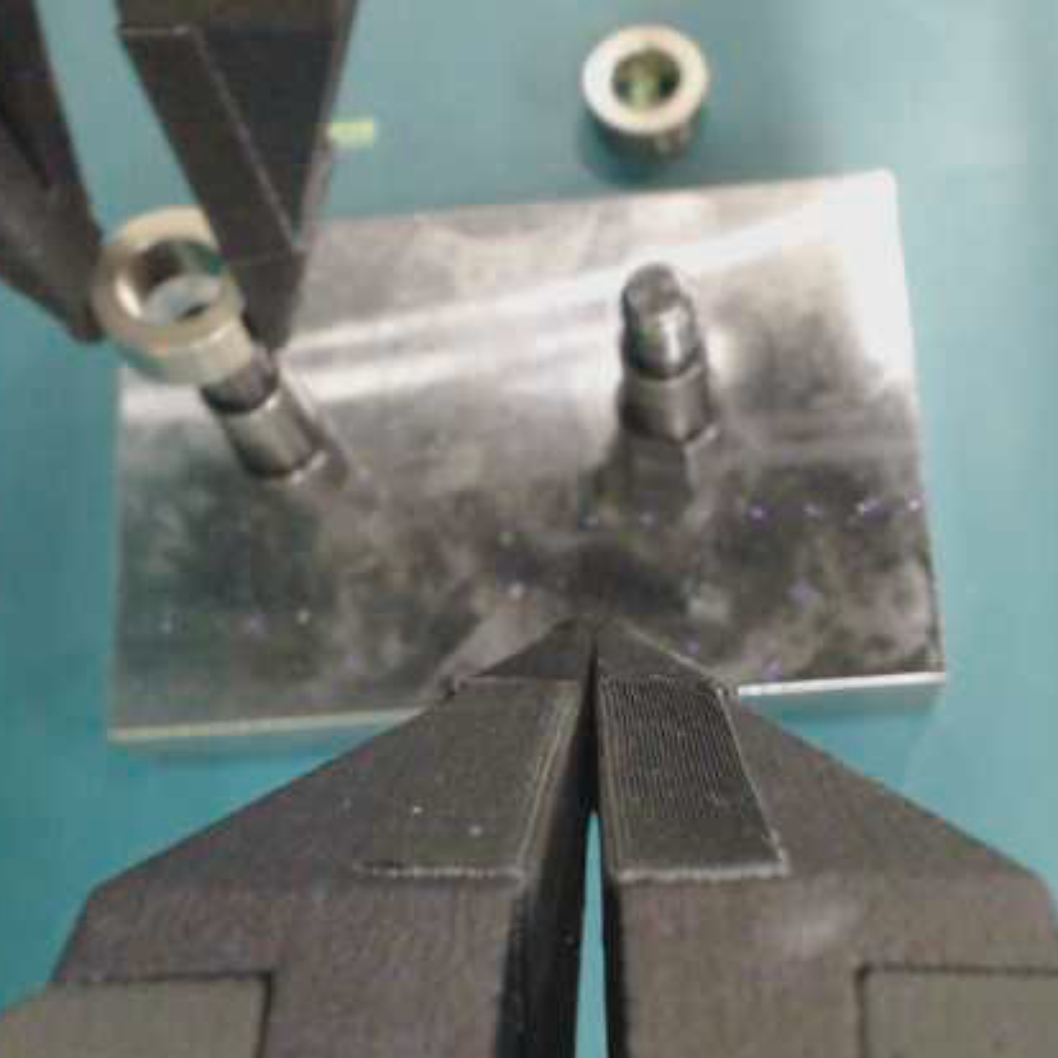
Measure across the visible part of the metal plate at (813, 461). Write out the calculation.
Real size ≈ 14.8 cm
Opposite edges: (117, 486), (917, 429)
Apparent size = √((917 − 117)² + (486 − 429)²) = 802 px
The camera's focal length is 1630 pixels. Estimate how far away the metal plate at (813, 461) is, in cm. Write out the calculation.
Distance from the camera = focal length × real size / apparent size = 1630 × 14.8 / 802 = 30.1 cm
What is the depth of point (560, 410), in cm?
30.0
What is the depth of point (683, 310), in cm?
24.6
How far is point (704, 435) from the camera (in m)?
0.287
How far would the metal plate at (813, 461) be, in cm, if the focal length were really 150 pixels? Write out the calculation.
Distance from the camera = focal length × real size / apparent size = 150 × 14.8 / 802 = 2.8 cm
